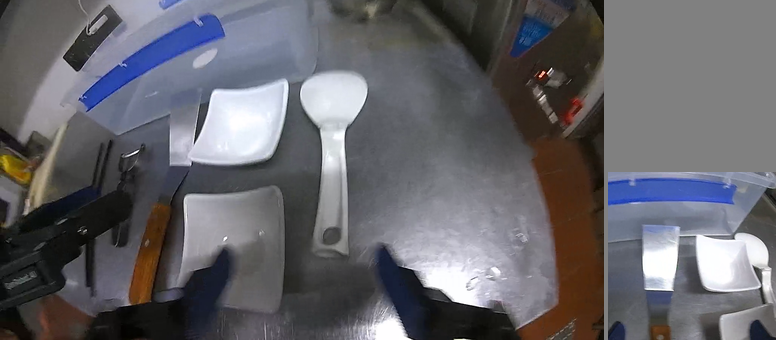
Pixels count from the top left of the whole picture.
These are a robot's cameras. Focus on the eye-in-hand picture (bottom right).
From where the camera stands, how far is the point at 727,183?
0.598 ft

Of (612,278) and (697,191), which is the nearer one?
(697,191)

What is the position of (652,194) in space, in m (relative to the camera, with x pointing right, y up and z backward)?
(-0.043, 0.071, -0.169)

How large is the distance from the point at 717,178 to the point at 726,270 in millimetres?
143

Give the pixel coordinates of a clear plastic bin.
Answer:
(635, 216)

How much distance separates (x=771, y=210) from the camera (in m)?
0.458

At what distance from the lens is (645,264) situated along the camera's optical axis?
8.76 inches

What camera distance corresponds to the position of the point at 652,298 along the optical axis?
0.222 m

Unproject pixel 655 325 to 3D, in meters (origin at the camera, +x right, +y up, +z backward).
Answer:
(-0.049, -0.092, -0.198)

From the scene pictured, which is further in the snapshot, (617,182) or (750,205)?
(750,205)

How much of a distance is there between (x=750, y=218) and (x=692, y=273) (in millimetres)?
242

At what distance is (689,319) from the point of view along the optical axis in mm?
215

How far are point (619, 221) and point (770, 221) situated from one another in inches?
15.52

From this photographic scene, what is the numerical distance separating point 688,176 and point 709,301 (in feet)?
0.583

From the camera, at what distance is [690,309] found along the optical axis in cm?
22.5

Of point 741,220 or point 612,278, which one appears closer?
point 612,278

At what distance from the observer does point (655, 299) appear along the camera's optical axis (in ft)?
0.729

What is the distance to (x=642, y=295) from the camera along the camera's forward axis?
223 mm
